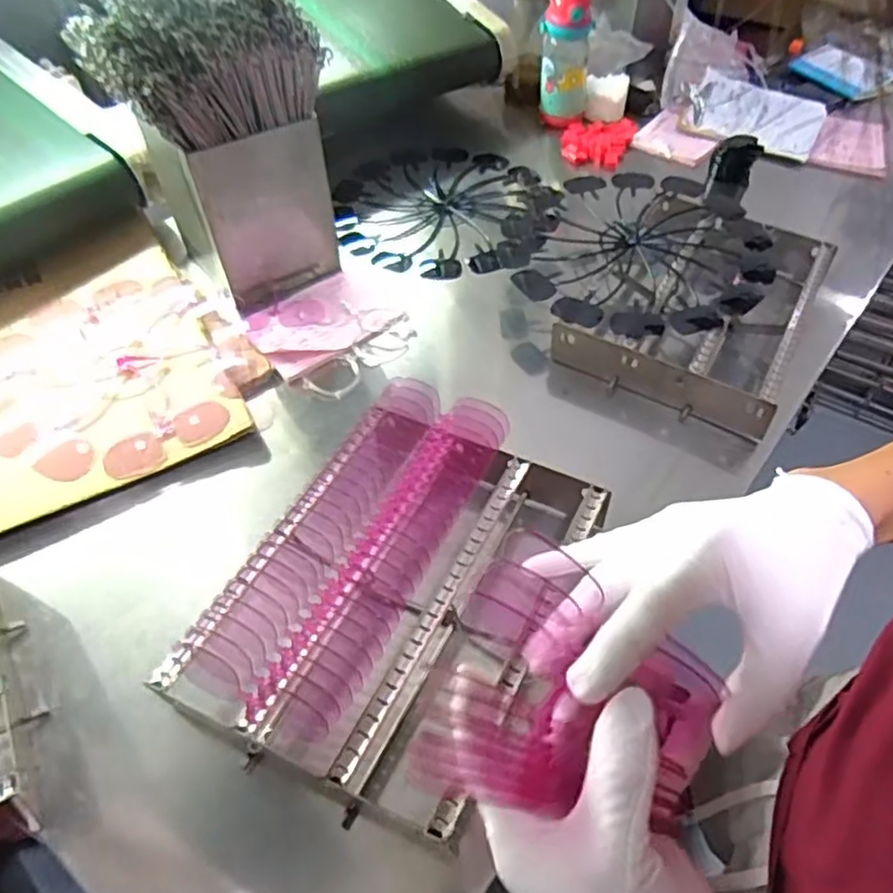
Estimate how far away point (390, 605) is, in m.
0.491
